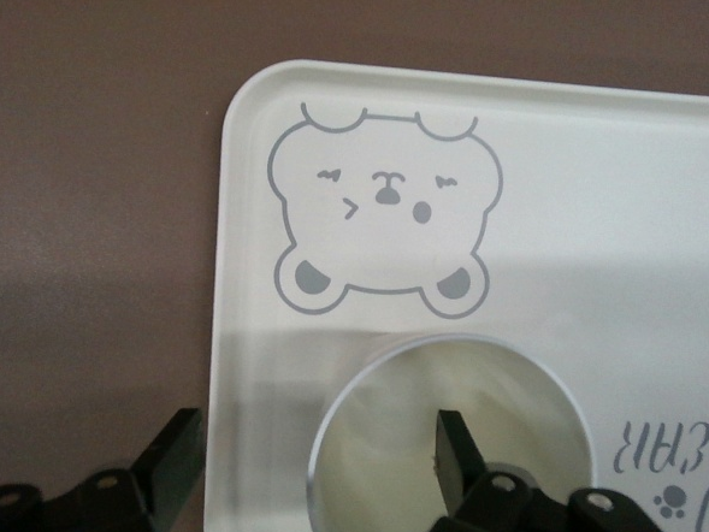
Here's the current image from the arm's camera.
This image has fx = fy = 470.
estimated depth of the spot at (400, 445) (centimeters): 19.9
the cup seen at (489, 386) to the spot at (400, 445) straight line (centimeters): 4.5
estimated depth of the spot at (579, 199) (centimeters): 21.4
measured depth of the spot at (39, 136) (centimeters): 19.1
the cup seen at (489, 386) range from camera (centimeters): 19.9
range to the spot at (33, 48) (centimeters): 19.2
